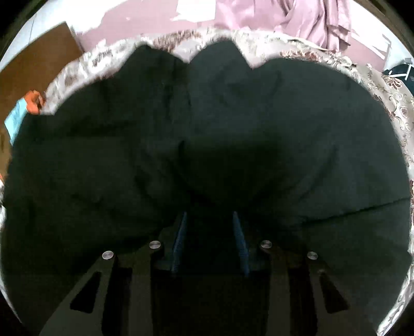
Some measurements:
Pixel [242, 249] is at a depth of 81 millimetres.
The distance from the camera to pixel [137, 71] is 182 millimetres.
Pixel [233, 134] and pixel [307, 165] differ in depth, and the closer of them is pixel [307, 165].
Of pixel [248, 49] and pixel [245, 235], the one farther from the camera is pixel [248, 49].
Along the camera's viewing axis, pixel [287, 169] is 122 millimetres out.
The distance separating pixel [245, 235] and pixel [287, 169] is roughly 70 millimetres.
